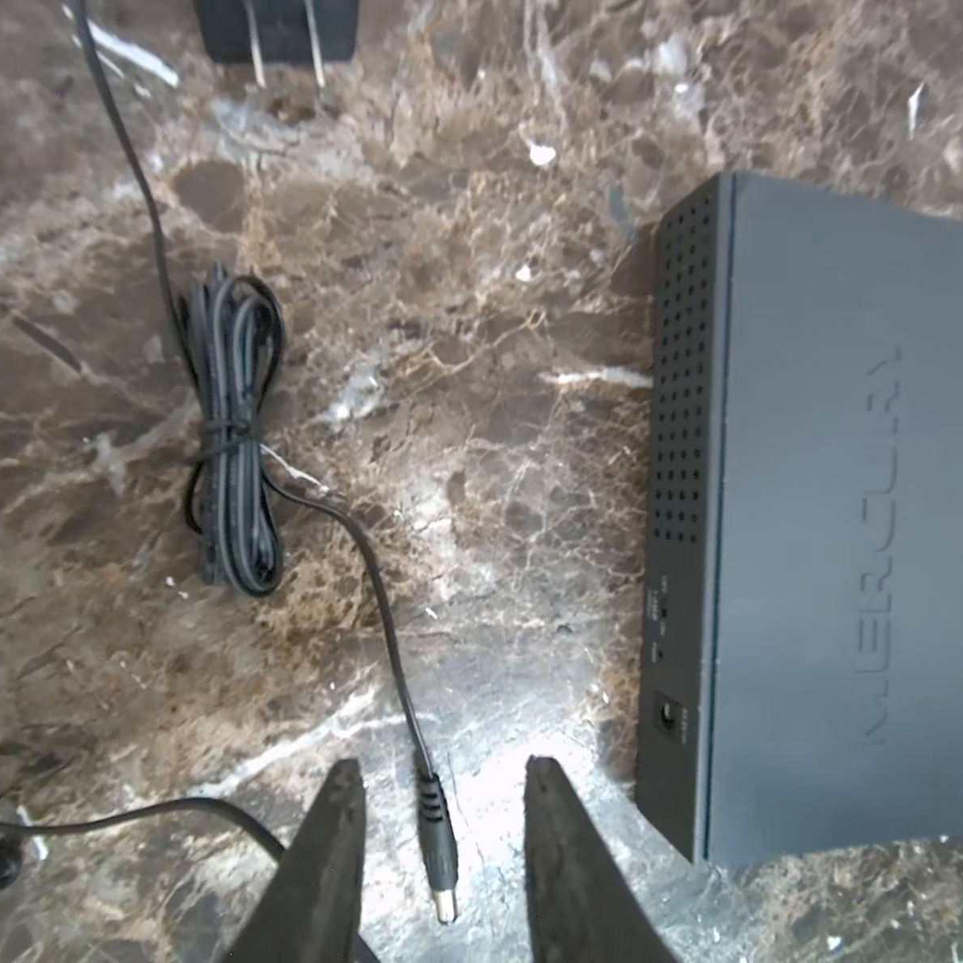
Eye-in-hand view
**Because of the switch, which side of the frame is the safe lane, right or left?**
left

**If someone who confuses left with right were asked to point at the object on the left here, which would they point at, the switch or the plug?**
the switch

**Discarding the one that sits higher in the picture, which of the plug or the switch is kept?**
the plug

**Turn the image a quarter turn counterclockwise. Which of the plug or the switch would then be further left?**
the switch

